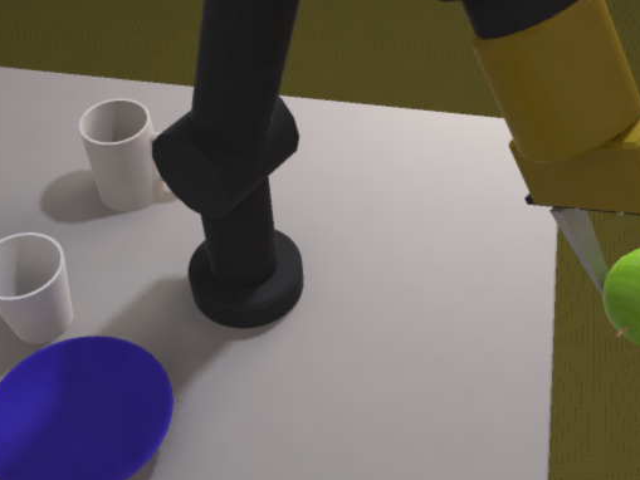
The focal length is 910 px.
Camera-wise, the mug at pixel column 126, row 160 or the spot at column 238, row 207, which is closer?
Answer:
The spot at column 238, row 207, I think.
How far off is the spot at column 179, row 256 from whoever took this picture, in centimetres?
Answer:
Roughly 93.6 centimetres from the viewpoint.
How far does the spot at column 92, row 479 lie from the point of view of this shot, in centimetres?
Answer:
The spot at column 92, row 479 sits about 76.4 centimetres away.
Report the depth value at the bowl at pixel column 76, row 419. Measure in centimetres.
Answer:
Roughly 80.7 centimetres.
